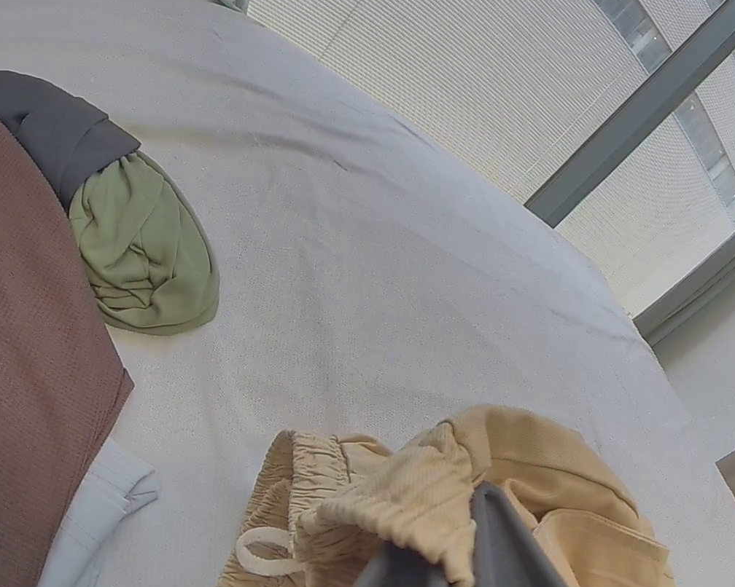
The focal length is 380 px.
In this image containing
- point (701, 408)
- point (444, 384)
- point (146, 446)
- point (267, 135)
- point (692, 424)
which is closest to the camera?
point (146, 446)

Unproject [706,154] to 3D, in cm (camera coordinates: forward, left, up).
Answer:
(112.3, -140.1, 60.8)

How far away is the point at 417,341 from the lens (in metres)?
0.386

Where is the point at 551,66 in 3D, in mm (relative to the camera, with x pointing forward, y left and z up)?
(1072, -601, 795)

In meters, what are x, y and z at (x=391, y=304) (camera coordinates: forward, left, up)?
(0.404, -0.025, -0.011)

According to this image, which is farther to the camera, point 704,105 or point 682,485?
point 704,105

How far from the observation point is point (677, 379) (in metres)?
1.497

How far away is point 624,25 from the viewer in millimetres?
944

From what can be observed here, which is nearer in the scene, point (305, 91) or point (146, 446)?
point (146, 446)

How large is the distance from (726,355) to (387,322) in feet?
6.474

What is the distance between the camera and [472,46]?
1.039 meters

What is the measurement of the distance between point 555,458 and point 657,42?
1649 millimetres

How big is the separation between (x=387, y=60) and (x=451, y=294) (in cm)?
93.1

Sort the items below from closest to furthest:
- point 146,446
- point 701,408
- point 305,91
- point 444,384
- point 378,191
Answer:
point 146,446 → point 444,384 → point 378,191 → point 305,91 → point 701,408

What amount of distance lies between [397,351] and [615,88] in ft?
4.683

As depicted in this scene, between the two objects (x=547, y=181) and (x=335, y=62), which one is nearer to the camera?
(x=335, y=62)

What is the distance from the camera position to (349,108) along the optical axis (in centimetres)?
79.5

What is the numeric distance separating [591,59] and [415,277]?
48.10 inches

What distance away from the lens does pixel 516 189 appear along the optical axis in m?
1.418

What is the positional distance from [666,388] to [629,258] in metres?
0.852

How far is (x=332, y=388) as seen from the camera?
0.288 metres

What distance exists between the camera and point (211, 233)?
1.056 feet

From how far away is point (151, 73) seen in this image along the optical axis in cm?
41.3
